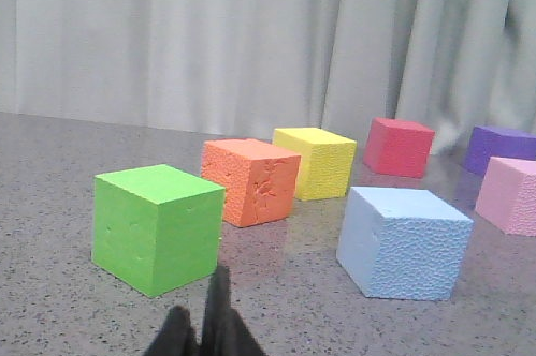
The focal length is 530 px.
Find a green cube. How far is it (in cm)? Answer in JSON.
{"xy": [156, 230], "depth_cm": 30.2}
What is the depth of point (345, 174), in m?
0.545
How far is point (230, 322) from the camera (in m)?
0.107
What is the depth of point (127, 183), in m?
0.322
